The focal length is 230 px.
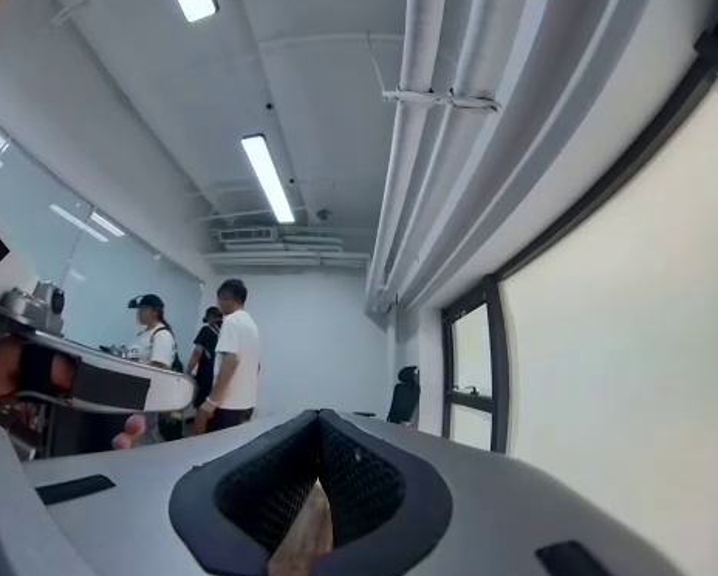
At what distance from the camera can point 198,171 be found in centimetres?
244.9

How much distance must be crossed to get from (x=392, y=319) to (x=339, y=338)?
0.858 m

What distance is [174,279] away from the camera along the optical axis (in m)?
2.702

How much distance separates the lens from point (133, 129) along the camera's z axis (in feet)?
5.259

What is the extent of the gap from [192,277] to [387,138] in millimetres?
3374

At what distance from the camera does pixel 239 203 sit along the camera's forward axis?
10.081 ft

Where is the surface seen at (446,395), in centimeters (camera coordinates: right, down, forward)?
(89.3, 104.8, 217.1)

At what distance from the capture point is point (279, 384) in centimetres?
312.6

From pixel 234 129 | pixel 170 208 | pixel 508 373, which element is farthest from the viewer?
pixel 170 208

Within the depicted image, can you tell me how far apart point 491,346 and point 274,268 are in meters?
3.335

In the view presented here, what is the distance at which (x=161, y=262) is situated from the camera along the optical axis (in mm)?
2447

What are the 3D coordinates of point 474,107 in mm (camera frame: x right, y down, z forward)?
(440, -647, 711)

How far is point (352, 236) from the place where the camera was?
3610mm

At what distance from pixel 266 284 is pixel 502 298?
10.835 feet

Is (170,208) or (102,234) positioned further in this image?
(170,208)

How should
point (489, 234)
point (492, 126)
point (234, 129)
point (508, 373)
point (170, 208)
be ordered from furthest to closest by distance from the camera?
1. point (170, 208)
2. point (234, 129)
3. point (508, 373)
4. point (489, 234)
5. point (492, 126)

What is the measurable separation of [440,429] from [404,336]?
1261 millimetres

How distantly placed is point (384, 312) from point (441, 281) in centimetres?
155.1

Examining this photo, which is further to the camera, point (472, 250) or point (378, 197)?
point (378, 197)

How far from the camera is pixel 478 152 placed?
0.970 metres

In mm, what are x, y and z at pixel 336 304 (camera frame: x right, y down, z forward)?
(-343, 253, 3606)

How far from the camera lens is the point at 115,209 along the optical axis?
1.598m

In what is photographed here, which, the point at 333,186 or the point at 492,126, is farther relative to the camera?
the point at 333,186
